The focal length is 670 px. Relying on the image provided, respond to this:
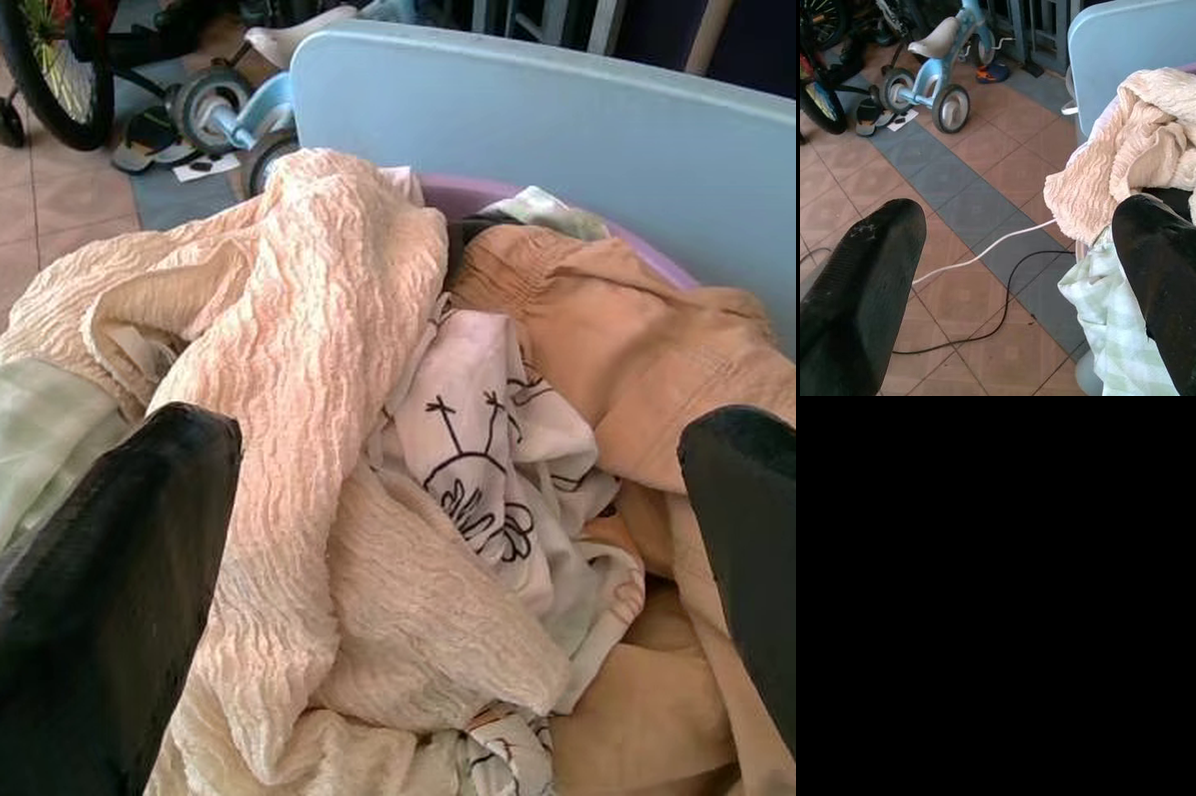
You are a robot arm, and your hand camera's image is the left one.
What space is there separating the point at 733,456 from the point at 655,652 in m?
0.142

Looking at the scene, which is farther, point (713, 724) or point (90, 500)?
point (713, 724)

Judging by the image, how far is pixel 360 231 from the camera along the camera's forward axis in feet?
0.778

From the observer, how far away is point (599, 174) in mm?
361

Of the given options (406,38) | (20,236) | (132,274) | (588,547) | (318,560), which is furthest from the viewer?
(20,236)

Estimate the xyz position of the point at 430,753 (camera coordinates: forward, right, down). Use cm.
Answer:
(19.1, 0.9, 10.2)

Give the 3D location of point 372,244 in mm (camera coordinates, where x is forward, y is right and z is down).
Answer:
(235, -9, -54)

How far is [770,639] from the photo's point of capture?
0.080m

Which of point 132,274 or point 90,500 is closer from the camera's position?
point 90,500

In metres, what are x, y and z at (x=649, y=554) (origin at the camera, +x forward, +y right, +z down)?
(0.224, 0.085, 0.053)

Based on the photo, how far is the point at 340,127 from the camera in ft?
1.350

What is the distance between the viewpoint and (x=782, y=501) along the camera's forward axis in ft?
0.247

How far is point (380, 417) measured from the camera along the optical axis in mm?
198

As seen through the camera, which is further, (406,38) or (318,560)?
(406,38)

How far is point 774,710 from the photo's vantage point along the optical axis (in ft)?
0.263

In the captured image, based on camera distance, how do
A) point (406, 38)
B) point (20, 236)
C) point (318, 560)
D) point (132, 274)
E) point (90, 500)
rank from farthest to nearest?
point (20, 236) → point (406, 38) → point (132, 274) → point (318, 560) → point (90, 500)

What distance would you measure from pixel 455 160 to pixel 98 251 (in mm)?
203

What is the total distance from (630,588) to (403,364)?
103mm

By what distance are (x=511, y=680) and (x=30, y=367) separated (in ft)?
0.701

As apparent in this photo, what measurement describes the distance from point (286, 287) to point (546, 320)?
0.104m

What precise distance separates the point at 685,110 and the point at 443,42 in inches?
5.19

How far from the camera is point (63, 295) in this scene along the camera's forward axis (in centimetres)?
30.4

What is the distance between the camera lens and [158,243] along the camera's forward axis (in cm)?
31.3
